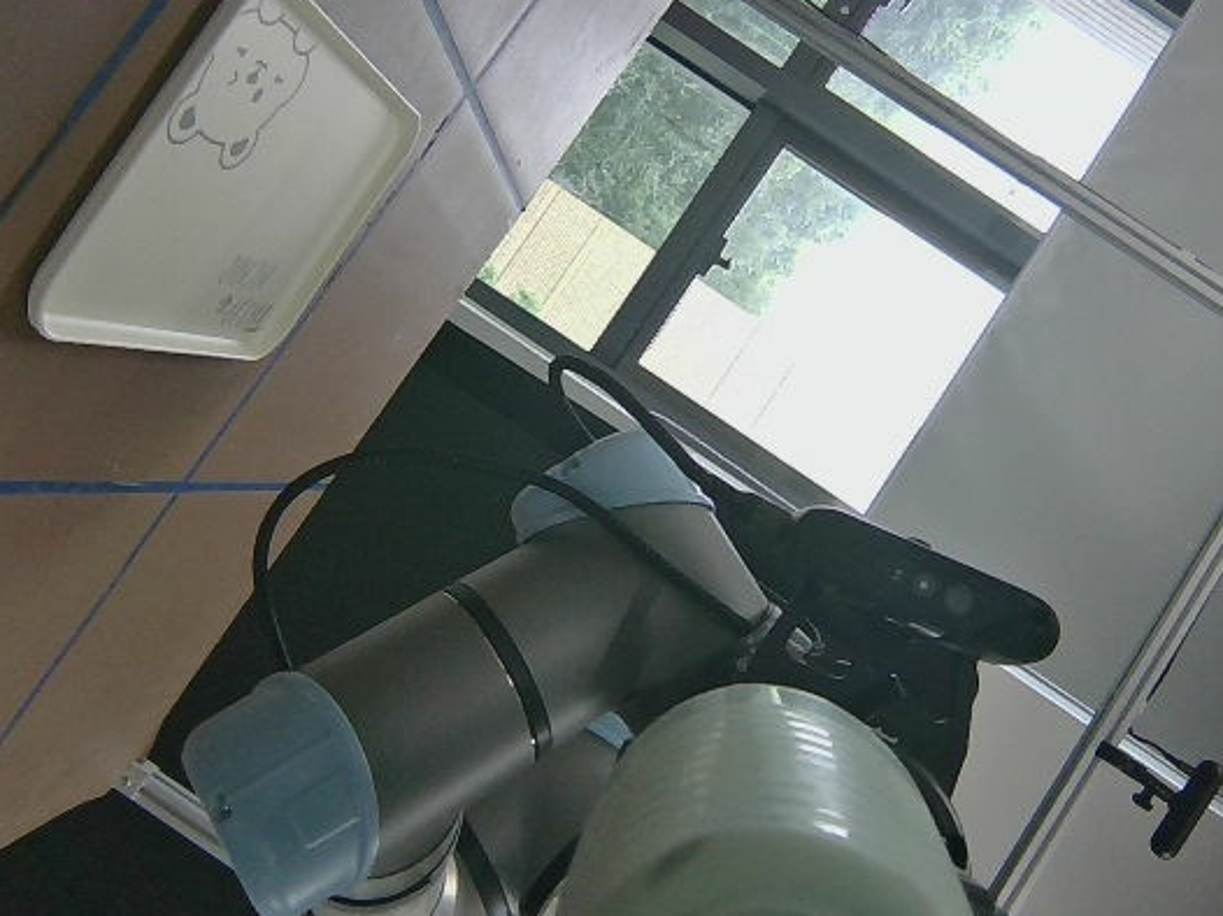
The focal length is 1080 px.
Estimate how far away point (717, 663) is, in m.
0.39
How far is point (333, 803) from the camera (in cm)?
32.3
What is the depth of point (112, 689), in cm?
101.0
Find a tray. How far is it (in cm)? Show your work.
Position in the image: (277, 138)
Endpoints: (131, 347), (346, 38)
Size in pixels = √((346 − 131)² + (347 − 38)²) = 376 px
Actual size ≈ 22.5 cm
Distance = focal length × actual size ÷ size in pixels = 1080 × 22.5 ÷ 376 = 64.6 cm
